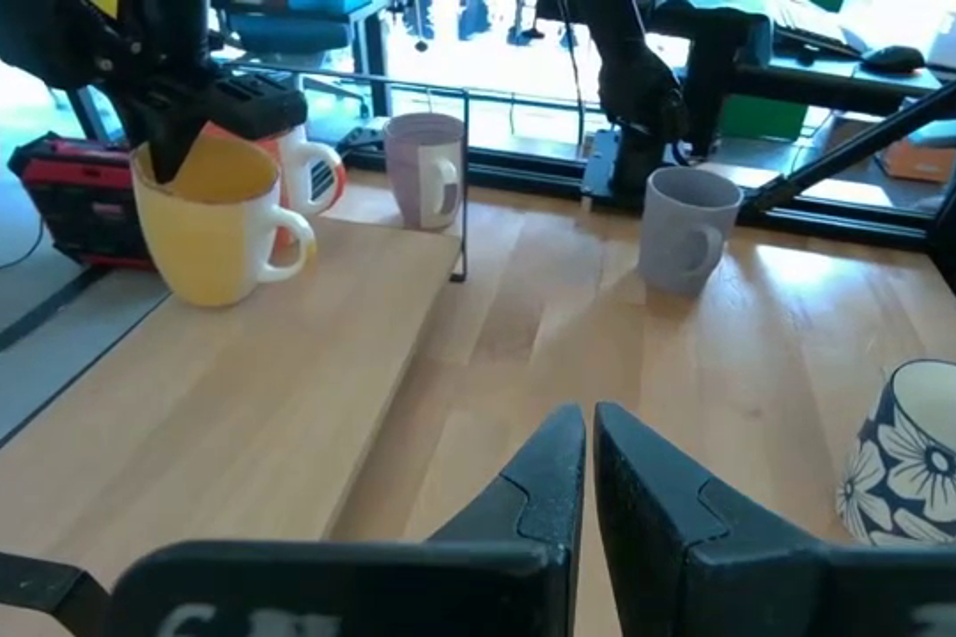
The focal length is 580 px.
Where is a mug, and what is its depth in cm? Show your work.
Location: (216, 223)
Opposite edges: (146, 243), (278, 181)
Size in the image = sqrt((278 - 146)^2 + (243 - 181)^2) = 146 px
Real size ≈ 9.6 cm
Depth = focal length * real size / size in the image = 580 * 9.6 / 146 = 38.1 cm
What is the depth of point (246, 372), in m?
0.384
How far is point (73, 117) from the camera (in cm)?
267.9
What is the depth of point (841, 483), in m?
0.381
